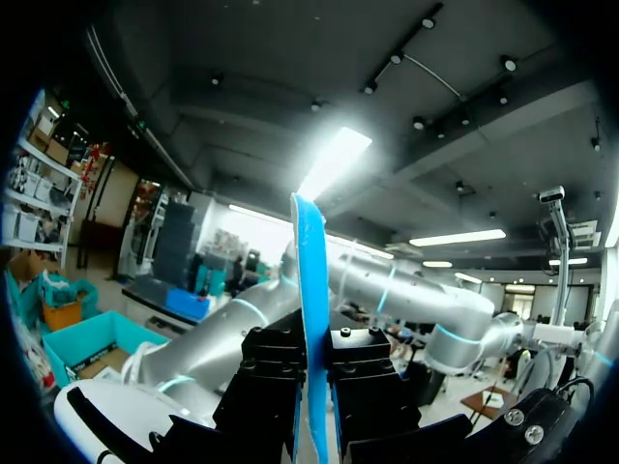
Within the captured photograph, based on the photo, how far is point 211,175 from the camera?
15.173ft

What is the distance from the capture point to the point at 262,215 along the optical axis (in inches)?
197.76

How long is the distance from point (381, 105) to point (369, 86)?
29.8cm

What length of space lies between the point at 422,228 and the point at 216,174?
5296 mm

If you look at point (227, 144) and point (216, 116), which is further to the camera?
point (227, 144)

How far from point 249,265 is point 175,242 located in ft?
9.408

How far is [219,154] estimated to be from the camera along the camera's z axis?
372.9 centimetres

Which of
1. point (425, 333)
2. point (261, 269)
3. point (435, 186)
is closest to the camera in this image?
point (425, 333)

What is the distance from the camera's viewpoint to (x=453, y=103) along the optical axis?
4.537 ft

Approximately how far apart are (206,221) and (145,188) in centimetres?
183.6

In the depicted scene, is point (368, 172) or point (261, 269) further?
point (261, 269)

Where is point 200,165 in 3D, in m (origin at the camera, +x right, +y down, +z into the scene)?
(-2.661, -1.677, 4.007)

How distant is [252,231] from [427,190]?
396.5 centimetres

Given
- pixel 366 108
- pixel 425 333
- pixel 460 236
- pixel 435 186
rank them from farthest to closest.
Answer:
pixel 460 236, pixel 435 186, pixel 366 108, pixel 425 333

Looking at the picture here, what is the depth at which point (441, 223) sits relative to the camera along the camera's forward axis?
3.742 metres

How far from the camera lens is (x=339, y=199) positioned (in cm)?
407.9

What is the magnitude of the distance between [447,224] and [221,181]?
5.440 m

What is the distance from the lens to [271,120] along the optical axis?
7.984ft

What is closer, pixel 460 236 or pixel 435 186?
pixel 435 186

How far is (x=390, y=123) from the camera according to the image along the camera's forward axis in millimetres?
2043

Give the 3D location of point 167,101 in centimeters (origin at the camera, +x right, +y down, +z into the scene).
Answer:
(-235.2, -217.0, 206.0)

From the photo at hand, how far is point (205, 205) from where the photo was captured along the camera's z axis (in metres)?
4.717

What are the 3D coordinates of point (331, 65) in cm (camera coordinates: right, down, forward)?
(15.9, -172.2, 149.4)
